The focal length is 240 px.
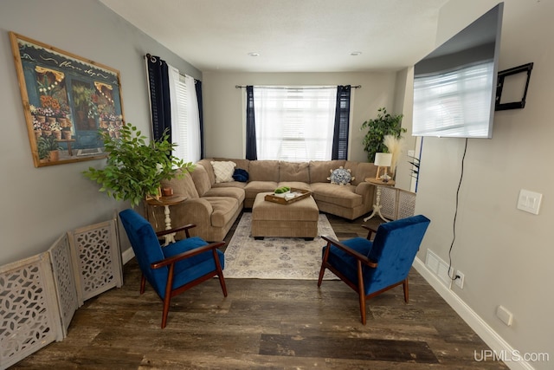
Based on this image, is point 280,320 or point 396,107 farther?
point 396,107

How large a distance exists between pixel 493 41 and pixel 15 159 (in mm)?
2989

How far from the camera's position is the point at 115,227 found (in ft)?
7.06

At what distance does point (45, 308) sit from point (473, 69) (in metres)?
3.15

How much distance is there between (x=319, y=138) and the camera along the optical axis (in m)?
5.11

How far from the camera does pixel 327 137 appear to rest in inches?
200

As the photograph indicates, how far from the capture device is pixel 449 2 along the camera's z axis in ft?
6.93

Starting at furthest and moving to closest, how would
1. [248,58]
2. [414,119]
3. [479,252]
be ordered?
1. [248,58]
2. [414,119]
3. [479,252]

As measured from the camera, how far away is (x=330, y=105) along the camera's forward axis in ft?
16.2

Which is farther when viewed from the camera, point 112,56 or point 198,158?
point 198,158

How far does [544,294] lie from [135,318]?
2.68m

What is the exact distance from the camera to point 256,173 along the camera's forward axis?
4.89 metres

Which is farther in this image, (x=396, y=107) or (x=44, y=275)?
(x=396, y=107)

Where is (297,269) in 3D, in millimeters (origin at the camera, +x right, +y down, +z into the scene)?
(218, 901, 2590)

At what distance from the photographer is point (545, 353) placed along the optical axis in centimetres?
134

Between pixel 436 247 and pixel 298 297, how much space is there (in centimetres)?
140

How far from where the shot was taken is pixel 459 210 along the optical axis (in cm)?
198

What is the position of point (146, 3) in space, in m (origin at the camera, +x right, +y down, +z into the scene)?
(-1.19, -1.65, 2.20)

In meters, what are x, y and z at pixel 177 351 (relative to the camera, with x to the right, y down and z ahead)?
(-0.66, 1.11, 1.61)

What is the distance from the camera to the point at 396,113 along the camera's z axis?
4.83 metres

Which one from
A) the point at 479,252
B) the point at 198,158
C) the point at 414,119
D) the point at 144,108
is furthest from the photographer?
the point at 198,158

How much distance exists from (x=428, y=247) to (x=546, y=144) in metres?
1.39

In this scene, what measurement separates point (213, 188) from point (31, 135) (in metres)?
2.68
